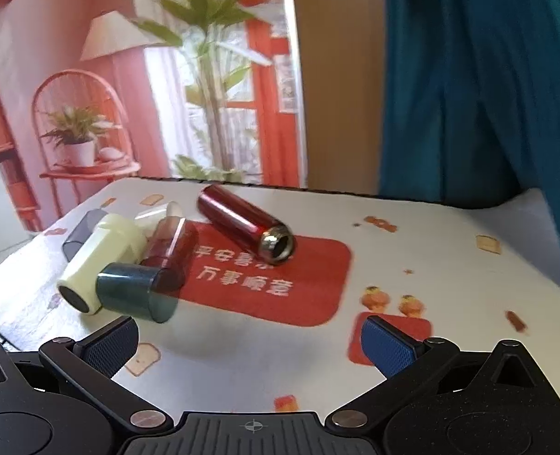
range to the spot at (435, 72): 44 centimetres
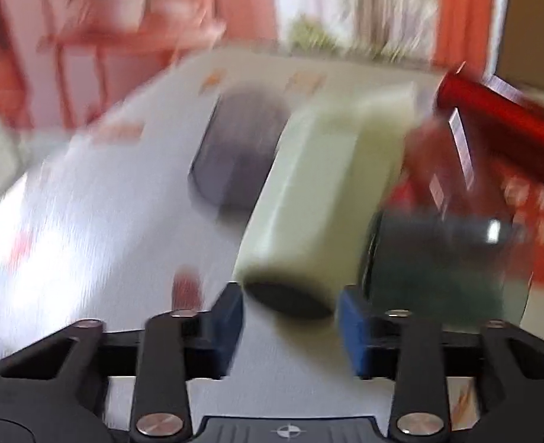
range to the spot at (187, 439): 6 centimetres
